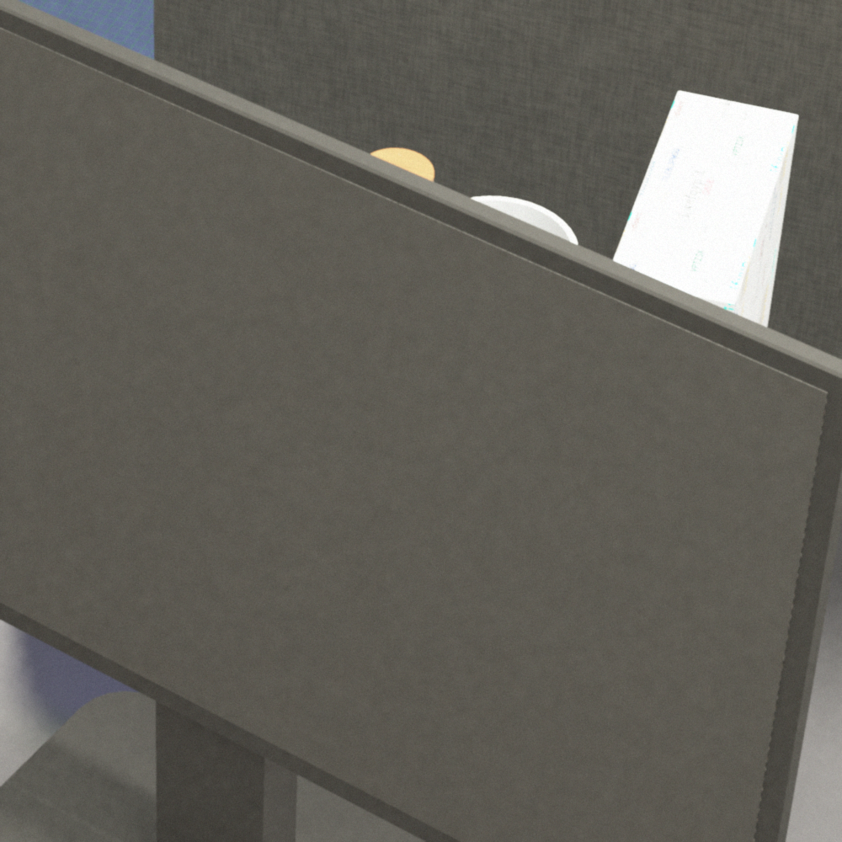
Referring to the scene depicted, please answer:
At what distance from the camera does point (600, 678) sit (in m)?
1.265

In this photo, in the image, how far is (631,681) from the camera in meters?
1.256

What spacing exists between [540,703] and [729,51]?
32.85 inches

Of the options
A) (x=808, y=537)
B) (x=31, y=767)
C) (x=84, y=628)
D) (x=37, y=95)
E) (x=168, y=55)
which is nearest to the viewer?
(x=808, y=537)

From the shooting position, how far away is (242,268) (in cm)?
124.8

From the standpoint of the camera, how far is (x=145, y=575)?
4.546 ft

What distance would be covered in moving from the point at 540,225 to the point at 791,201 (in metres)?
0.430

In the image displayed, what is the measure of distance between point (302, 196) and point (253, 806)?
1.116 ft

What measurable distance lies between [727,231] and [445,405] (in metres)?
0.352

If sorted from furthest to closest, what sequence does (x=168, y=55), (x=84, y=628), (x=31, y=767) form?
(x=168, y=55)
(x=31, y=767)
(x=84, y=628)

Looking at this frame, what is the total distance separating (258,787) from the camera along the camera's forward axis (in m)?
1.442

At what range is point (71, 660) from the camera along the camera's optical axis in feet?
5.300

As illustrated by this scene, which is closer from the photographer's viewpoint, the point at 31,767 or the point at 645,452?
the point at 645,452

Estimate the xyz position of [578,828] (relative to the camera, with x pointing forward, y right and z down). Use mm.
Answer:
(1321, 59, 154)

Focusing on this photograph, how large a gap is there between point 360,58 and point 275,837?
0.789m

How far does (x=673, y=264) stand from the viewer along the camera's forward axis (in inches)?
60.16

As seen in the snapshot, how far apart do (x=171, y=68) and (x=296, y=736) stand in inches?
11.91

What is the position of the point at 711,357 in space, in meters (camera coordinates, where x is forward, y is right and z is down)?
(1.142, 0.095, -0.021)

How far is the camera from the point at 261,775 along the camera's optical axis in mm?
1436

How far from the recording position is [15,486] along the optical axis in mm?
1401

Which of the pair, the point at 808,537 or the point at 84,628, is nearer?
the point at 808,537

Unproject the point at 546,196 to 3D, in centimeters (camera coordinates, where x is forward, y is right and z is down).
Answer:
(216.9, 7.8, -13.9)

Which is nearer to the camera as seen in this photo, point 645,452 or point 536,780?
point 645,452
